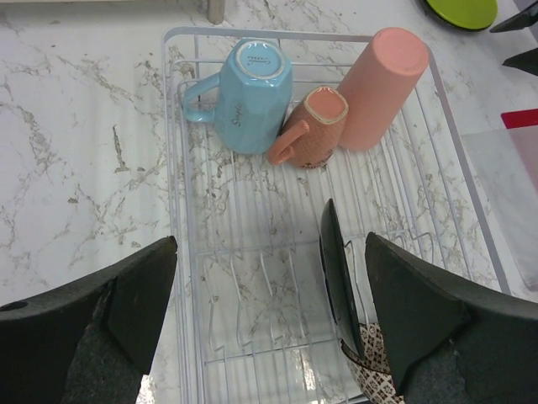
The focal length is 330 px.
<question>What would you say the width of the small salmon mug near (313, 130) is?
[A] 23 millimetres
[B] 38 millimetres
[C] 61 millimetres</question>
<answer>[C]</answer>
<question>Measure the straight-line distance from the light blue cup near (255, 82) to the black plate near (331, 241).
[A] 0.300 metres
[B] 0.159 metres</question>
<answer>[B]</answer>
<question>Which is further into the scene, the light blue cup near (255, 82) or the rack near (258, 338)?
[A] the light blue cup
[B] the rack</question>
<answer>[B]</answer>
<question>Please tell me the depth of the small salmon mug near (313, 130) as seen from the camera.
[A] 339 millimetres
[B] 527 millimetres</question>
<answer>[A]</answer>
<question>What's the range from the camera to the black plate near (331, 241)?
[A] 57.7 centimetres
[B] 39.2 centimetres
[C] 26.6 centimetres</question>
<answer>[C]</answer>
